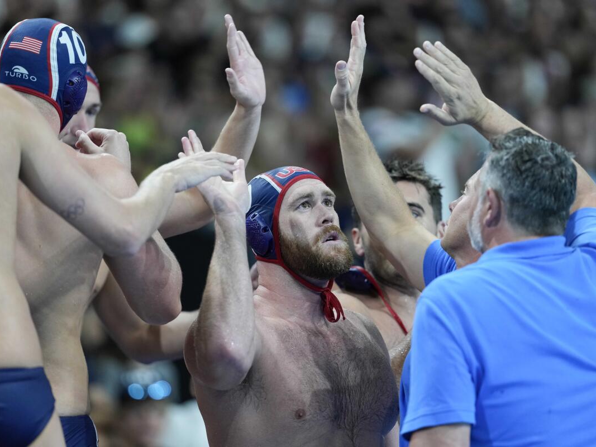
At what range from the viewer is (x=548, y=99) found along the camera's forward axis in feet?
63.3

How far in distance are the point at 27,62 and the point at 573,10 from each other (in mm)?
16353

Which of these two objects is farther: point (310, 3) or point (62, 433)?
point (310, 3)

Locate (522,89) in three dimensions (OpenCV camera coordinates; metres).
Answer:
(2.54, -1.51, 18.88)

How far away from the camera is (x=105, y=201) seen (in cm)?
494

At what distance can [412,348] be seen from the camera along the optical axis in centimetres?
501

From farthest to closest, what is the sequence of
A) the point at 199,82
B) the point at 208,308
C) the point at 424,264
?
the point at 199,82
the point at 424,264
the point at 208,308

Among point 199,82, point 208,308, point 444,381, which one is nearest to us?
point 444,381

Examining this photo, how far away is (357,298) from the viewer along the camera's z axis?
8.80 meters

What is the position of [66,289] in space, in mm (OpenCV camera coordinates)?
(-797, 228, 5742)

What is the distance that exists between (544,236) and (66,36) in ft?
6.22

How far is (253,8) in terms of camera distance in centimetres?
1747

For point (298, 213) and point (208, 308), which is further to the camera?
point (298, 213)

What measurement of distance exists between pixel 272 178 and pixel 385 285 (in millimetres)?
1788

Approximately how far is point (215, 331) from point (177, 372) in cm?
667

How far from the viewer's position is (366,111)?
16.8 metres

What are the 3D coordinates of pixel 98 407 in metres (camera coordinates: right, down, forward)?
(-1.36, 1.25, 11.33)

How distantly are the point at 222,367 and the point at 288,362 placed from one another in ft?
2.65

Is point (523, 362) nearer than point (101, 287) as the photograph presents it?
Yes

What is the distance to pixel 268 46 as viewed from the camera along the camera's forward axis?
1724 centimetres

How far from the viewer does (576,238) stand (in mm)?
5753

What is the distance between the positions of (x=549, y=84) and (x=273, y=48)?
3.91 metres

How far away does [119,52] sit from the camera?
15782mm
